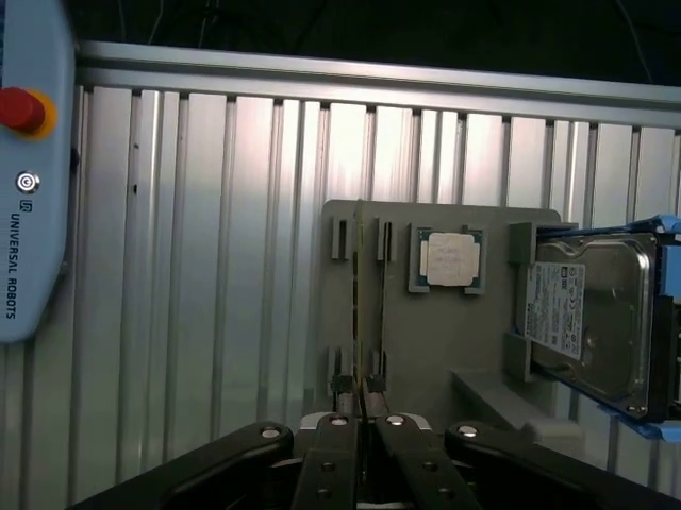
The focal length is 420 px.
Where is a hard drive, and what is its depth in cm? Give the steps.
Position in the image: (601, 319)
Edge pixels: (598, 231), (600, 402)
Span in pixels = sqrt((600 - 598)**2 + (402 - 231)**2) = 171 px
Actual span ~ 10.4 cm
Depth = focal length * actual span / span in pixels = 420 * 10.4 / 171 = 25.5 cm
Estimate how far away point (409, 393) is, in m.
0.36
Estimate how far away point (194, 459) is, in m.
0.09
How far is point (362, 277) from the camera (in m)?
0.35
